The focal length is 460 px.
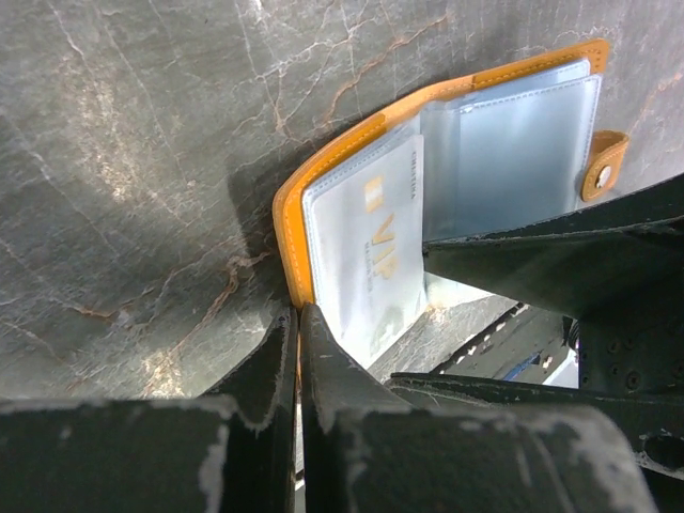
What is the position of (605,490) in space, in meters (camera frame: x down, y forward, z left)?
(0.015, 0.031, -0.017)

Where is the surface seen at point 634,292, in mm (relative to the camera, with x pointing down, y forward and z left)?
(13, 179, -107)

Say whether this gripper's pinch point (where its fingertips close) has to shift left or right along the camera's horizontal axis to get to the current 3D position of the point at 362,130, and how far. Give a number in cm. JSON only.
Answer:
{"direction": "right", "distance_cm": 2.0}

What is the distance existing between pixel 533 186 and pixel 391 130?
65 mm

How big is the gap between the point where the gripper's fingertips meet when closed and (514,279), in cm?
9.2

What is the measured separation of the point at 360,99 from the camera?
0.148 meters

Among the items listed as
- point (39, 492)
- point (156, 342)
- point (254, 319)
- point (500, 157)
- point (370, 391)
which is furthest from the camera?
point (500, 157)

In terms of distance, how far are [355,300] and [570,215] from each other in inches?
3.19

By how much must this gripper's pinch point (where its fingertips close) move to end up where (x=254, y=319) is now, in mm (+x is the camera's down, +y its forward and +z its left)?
(1, 0, 15)

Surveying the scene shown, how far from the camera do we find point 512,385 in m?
0.145

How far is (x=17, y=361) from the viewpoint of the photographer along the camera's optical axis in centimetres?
10.0

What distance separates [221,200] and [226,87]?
2.9 centimetres

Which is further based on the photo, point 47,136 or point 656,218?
point 656,218

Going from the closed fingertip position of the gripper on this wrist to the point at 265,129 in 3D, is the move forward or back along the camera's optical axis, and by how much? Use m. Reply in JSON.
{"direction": "back", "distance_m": 0.022}

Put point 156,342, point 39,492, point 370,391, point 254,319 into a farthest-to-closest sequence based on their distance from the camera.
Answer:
point 254,319, point 156,342, point 370,391, point 39,492

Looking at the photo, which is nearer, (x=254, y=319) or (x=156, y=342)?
(x=156, y=342)

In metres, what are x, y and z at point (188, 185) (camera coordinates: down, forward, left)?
(-0.018, 0.116, 0.039)

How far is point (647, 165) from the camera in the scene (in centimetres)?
42.1

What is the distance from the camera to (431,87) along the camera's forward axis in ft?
0.543

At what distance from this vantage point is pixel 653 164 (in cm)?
43.5

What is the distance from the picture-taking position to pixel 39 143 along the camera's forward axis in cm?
8.8

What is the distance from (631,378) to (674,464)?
58mm

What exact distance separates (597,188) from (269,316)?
14.5 centimetres

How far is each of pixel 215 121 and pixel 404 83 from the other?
74mm

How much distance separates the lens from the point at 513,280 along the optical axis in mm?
189

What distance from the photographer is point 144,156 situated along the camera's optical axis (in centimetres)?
10.5

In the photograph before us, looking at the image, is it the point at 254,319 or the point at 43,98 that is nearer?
the point at 43,98
